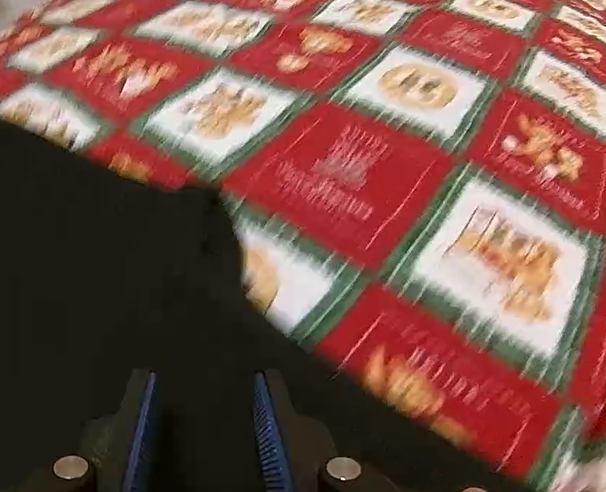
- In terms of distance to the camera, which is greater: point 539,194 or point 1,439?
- point 539,194
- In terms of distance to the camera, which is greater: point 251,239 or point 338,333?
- point 251,239
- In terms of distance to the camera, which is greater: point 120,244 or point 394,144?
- point 394,144
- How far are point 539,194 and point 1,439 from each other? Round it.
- 26 centimeters
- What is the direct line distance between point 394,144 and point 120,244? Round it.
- 15 centimeters
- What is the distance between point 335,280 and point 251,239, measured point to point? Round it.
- 4 centimeters
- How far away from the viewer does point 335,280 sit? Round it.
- 18 centimeters
